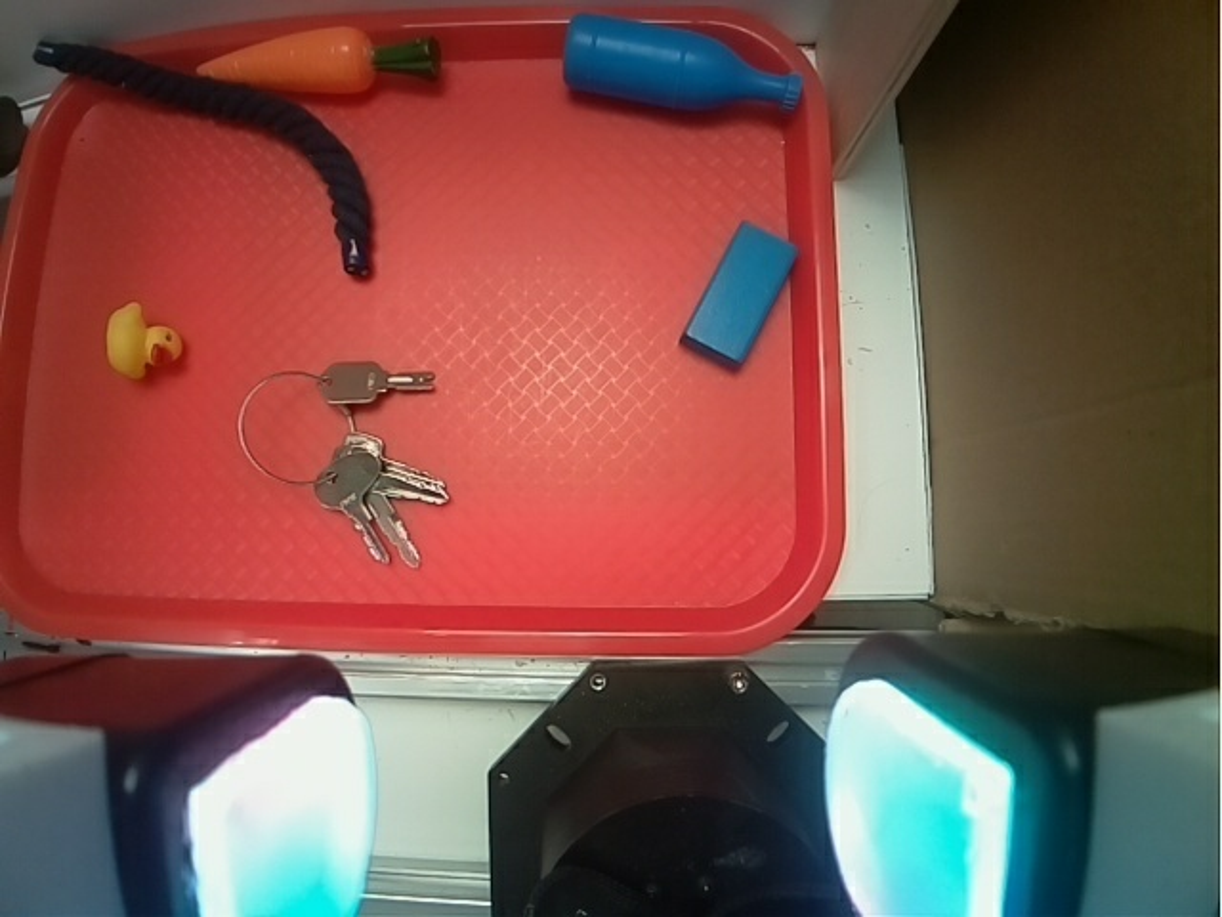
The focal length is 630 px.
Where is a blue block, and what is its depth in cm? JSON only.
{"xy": [739, 295], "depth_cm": 28.3}
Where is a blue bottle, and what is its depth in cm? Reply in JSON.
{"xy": [669, 63], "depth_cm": 28.3}
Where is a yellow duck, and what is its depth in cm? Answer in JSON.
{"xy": [142, 341], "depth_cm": 28.6}
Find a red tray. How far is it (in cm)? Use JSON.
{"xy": [575, 593], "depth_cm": 28.3}
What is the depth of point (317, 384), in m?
0.288
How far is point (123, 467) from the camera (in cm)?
29.4
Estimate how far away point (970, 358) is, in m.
0.249
